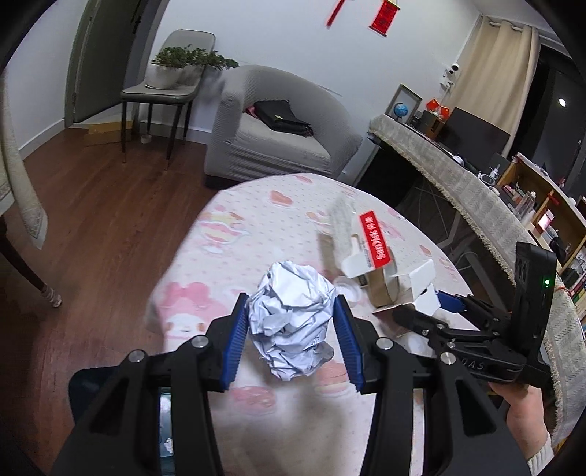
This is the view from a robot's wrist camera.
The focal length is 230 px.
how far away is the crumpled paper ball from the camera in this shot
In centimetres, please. 9.9 cm.
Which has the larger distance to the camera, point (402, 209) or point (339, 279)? Point (402, 209).
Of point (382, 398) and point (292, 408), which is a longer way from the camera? Point (292, 408).
